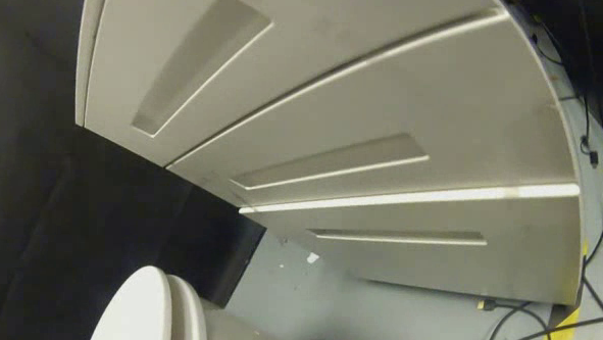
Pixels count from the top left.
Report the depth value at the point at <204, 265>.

The depth of the point at <204, 265> is 1188 millimeters.

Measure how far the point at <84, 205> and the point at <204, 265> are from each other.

The point at <204, 265> lies at a distance from the point at <84, 205> of about 544 millimeters.

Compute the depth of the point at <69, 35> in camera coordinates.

The point at <69, 35> sits 805 millimeters from the camera.

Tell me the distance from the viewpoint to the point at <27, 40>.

The estimated depth of the point at <27, 40> from the camera is 702 millimeters.

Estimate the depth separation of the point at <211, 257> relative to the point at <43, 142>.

The depth of the point at <211, 257> exceeds that of the point at <43, 142> by 430 millimeters.

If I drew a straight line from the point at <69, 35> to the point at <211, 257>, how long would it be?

The straight-line distance between the point at <69, 35> and the point at <211, 257> is 1102 millimeters.

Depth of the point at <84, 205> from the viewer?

The point at <84, 205> appears at a camera distance of 873 millimeters.

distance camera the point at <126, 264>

The point at <126, 264> has a depth from the camera of 975 millimeters.

